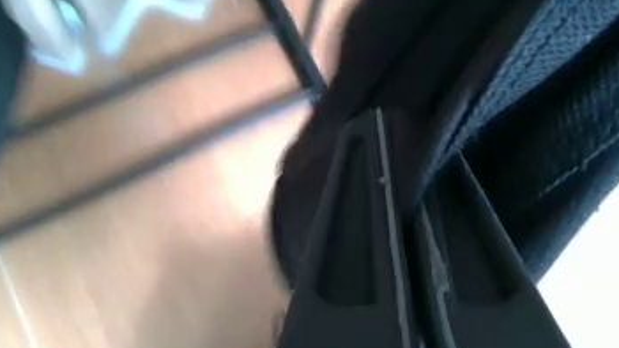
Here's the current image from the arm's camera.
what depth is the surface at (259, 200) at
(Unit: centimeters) 115.6 cm.
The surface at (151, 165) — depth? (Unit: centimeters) 114.2 cm.
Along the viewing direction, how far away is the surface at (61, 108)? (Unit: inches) 45.1 in.
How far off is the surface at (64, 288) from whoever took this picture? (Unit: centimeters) 107.7 cm.
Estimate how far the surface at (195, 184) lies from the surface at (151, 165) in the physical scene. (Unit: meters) 0.092 m.
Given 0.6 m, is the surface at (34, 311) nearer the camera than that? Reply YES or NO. NO.
